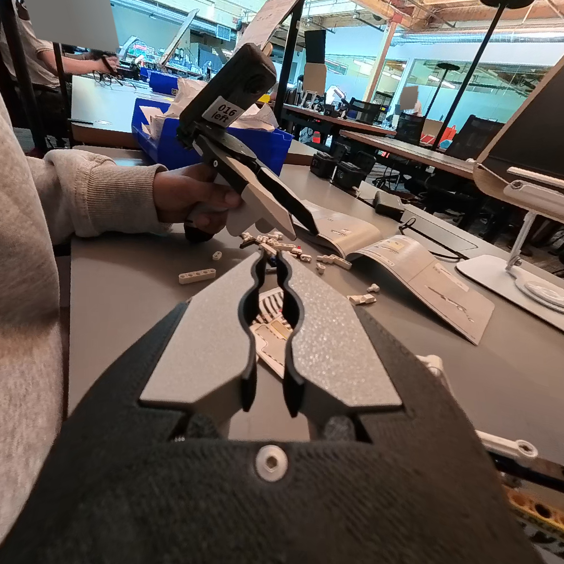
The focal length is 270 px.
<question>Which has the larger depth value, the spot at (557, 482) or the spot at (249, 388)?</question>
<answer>spot at (557, 482)</answer>
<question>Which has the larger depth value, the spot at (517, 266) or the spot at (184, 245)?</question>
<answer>spot at (517, 266)</answer>
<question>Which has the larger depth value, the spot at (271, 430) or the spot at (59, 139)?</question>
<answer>spot at (59, 139)</answer>
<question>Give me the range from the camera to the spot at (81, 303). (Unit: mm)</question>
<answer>221</answer>
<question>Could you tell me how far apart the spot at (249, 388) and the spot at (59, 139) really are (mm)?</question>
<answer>2510</answer>
